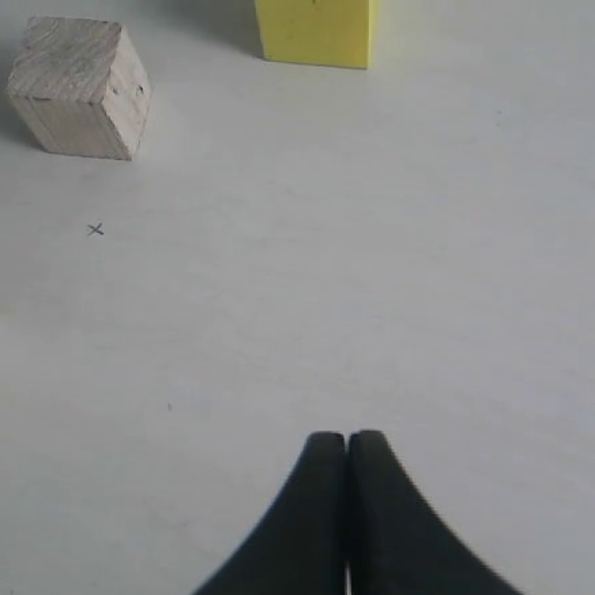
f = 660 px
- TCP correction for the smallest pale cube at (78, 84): 124 millimetres left; 57 millimetres up
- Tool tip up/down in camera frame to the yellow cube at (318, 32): up
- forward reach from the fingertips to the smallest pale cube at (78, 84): 241 millimetres
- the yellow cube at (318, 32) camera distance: 360 millimetres
